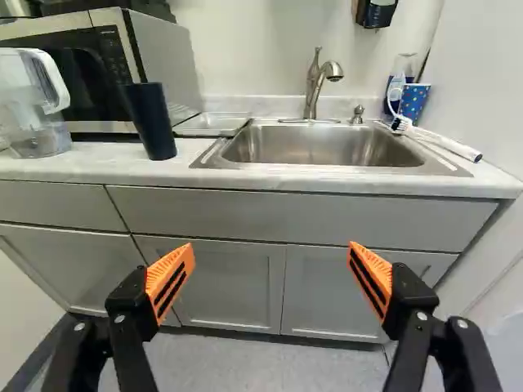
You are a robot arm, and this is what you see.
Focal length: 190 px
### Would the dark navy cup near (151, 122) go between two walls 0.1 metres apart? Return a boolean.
True

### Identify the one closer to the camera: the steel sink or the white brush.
The white brush.

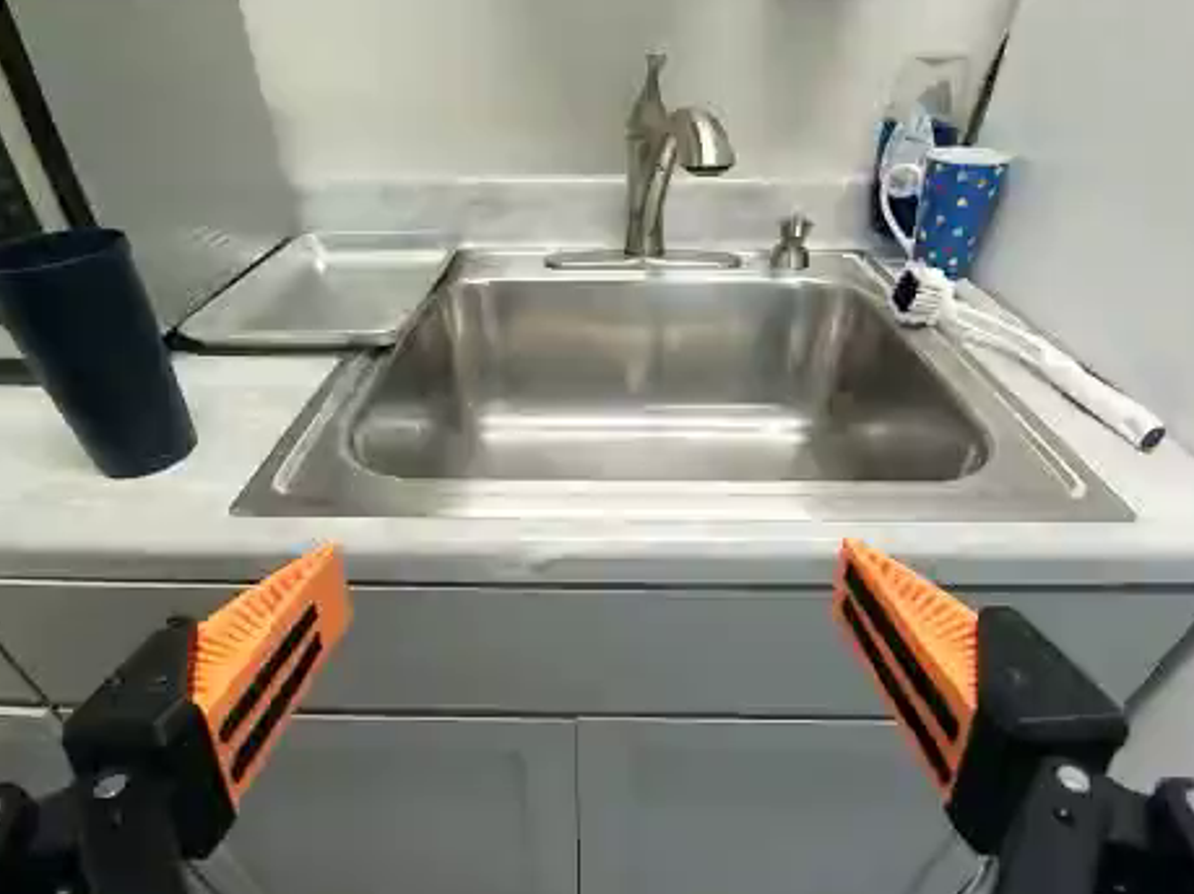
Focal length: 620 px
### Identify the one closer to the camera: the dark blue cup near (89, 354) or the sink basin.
The dark blue cup.

